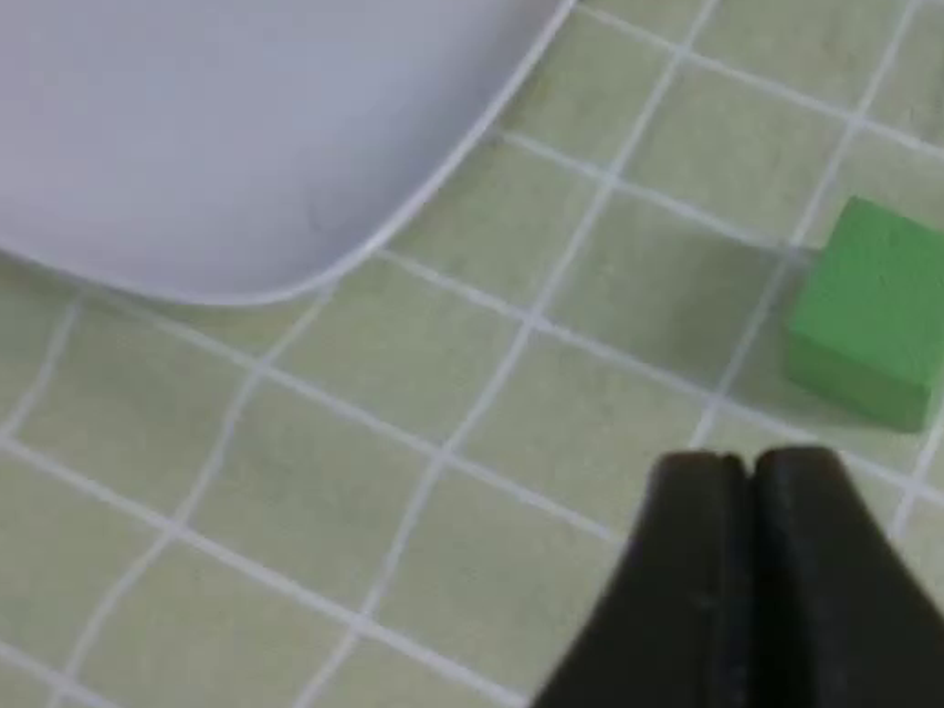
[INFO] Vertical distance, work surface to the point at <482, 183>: 0 mm
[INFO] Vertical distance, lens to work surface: 355 mm
